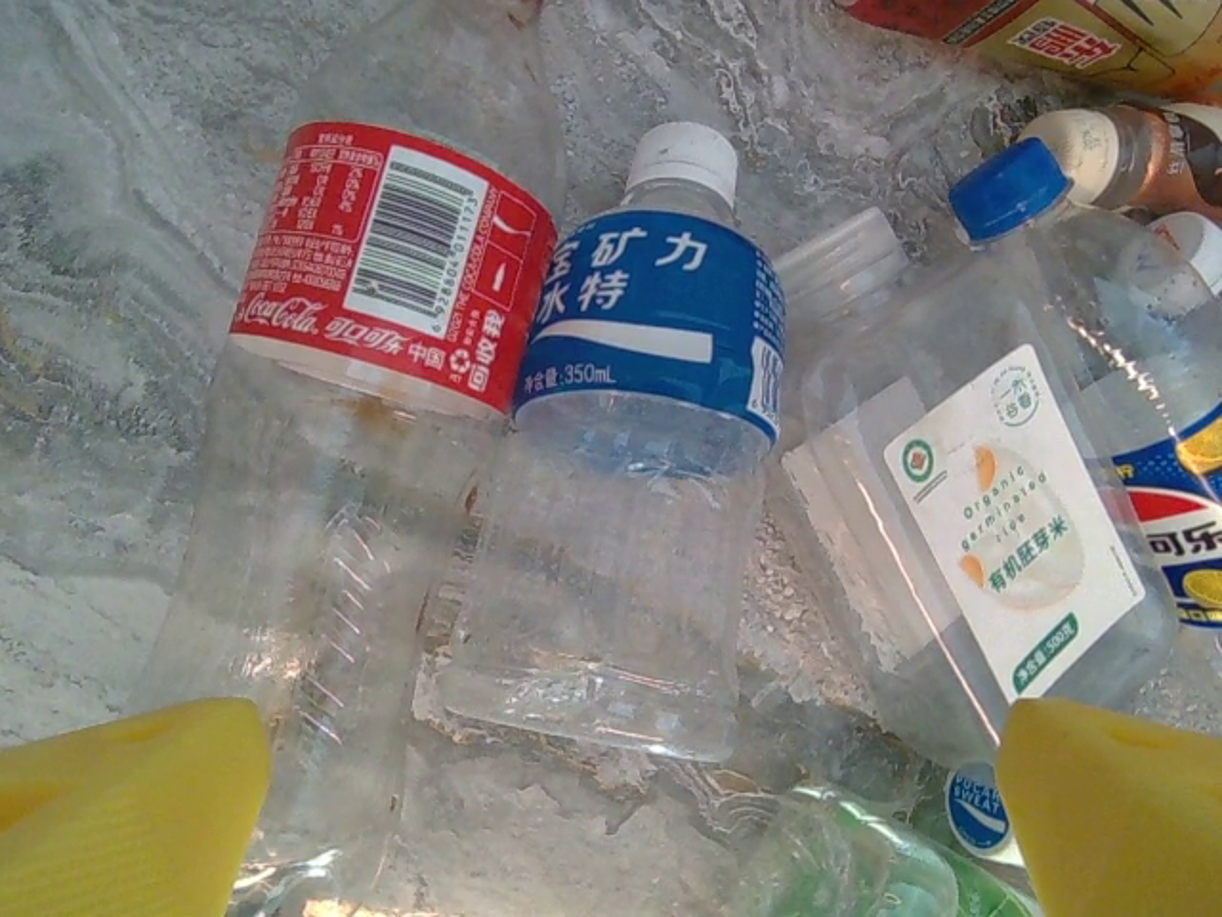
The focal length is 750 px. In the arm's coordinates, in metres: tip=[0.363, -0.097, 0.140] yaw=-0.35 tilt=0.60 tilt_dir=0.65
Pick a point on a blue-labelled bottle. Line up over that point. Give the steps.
Blue-labelled bottle: at (596, 629)
Going straight down, the gripper lands at: (524, 647)
Error right in the picture ≈ 0.013 m
Error up in the picture ≈ 0.004 m
Picture right, in the arm's axes = (cos(yaw), sin(yaw)) = (cos(-0.35), sin(-0.35)) = (0.939, -0.343)
Picture up, in the arm's axes = (-sin(yaw), cos(yaw)) = (0.343, 0.939)
Move = error right · picture right + error up · picture up = 0.013 · (0.939, -0.343) + 0.004 · (0.343, 0.939) = (0.014, -0.001) m
Goal = tip + move = (0.363, -0.097) + (0.014, -0.001) = (0.377, -0.098) m
Length of the move = √(0.014² + (-0.001)²) = 0.014 m
Lined up already (within 0.02 m)? 0.014 < 0.02, so yes
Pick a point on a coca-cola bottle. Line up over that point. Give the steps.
Coca-cola bottle: at (367, 371)
Going straight down, the gripper lands at: (524, 647)
Error right in the picture ≈ -0.031 m
Error up in the picture ≈ 0.055 m
Picture right, in the arm's axes = (cos(yaw), sin(yaw)) = (cos(-0.35), sin(-0.35)) = (0.939, -0.343)
Picture up, in the arm's axes = (-sin(yaw), cos(yaw)) = (0.343, 0.939)
Move = error right · picture right + error up · picture up = -0.031 · (0.939, -0.343) + 0.055 · (0.343, 0.939) = (-0.010, 0.062) m
Goal = tip + move = (0.363, -0.097) + (-0.010, 0.062) = (0.353, -0.035) m
Length of the move = √((-0.010)² + 0.062²) = 0.063 m
Lined up already (within 0.02 m)? 0.063 ≥ 0.02, so no
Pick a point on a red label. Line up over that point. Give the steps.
Red label: at (401, 258)
Going straight down, the gripper lands at: (524, 647)
Error right in the picture ≈ -0.025 m
Error up in the picture ≈ 0.077 m
Picture right, in the arm's axes = (cos(yaw), sin(yaw)) = (cos(-0.35), sin(-0.35)) = (0.939, -0.343)
Picture up, in the arm's axes = (-sin(yaw), cos(yaw)) = (0.343, 0.939)
Move = error right · picture right + error up · picture up = -0.025 · (0.939, -0.343) + 0.077 · (0.343, 0.939) = (0.003, 0.081) m
Goal = tip + move = (0.363, -0.097) + (0.003, 0.081) = (0.366, -0.016) m
Length of the move = √(0.003² + 0.081²) = 0.081 m
Lined up already (within 0.02 m)? 0.081 ≥ 0.02, so no
